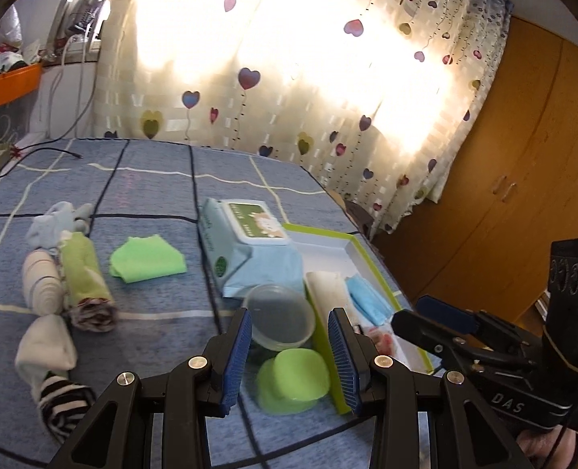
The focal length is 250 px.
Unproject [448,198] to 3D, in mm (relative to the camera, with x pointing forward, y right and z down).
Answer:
(925, 705, -170)

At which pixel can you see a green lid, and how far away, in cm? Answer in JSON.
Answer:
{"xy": [293, 376], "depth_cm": 16.9}

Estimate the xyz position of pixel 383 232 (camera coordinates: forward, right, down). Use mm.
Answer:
(1190, 478, -14)

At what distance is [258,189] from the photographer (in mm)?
511

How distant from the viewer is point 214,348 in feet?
0.274

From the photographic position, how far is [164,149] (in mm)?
497

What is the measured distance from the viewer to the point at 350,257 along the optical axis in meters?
0.445

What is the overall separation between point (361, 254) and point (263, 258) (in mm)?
230

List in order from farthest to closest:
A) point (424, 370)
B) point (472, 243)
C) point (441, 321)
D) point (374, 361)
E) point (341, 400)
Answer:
point (472, 243) > point (424, 370) > point (341, 400) > point (441, 321) > point (374, 361)

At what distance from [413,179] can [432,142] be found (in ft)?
0.601

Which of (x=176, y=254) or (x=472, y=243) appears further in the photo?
(x=472, y=243)

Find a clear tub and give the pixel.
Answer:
(279, 316)

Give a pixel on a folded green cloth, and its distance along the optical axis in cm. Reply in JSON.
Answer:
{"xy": [147, 260], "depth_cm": 24.8}

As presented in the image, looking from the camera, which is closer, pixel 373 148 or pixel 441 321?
pixel 441 321

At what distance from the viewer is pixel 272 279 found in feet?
0.866

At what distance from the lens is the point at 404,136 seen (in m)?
0.855

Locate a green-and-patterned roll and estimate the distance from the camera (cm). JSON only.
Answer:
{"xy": [86, 284], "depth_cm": 16.1}

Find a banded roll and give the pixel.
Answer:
[42, 282]

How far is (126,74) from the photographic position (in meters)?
0.399

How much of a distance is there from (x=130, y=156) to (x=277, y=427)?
1.737 feet

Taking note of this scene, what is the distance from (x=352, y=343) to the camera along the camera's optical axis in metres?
0.086

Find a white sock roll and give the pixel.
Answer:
[46, 344]

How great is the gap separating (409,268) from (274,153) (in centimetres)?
81.5
